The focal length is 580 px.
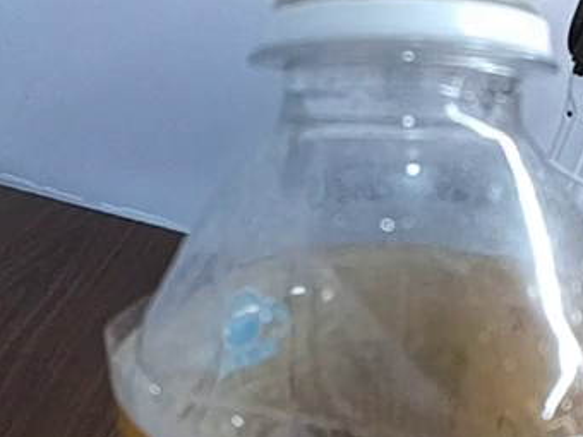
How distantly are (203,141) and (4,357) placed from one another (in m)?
0.378

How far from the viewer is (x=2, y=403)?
0.434 meters

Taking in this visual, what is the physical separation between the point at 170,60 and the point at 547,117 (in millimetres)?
479

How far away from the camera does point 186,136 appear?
29.49 inches

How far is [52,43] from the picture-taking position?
28.91 inches

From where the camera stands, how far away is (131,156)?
77.5 centimetres

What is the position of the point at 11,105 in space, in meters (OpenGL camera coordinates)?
(-0.416, 0.169, -0.780)

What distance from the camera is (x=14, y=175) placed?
82.0 cm

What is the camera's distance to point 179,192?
2.563 feet

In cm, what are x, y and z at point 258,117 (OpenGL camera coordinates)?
(-4.3, 12.7, -72.2)

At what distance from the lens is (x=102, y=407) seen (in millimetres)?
458

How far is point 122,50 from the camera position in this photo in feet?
2.362

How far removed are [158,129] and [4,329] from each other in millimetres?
343

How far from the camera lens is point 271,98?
0.710 metres

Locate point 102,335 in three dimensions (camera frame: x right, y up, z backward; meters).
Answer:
(-0.187, -0.111, -0.539)
